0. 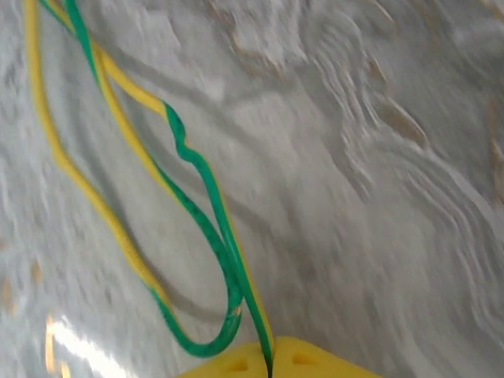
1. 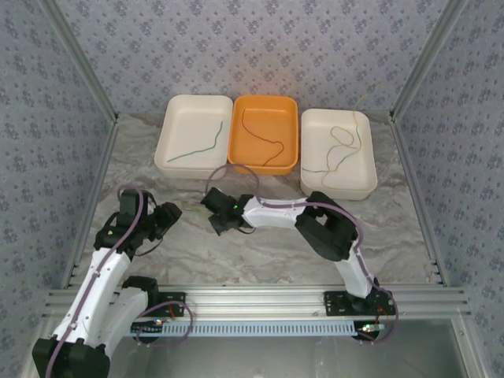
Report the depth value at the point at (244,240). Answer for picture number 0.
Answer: 3.9 inches.
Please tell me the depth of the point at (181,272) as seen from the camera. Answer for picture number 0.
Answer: 4.0 inches.
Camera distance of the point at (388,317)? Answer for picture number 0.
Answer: 3.8 inches.
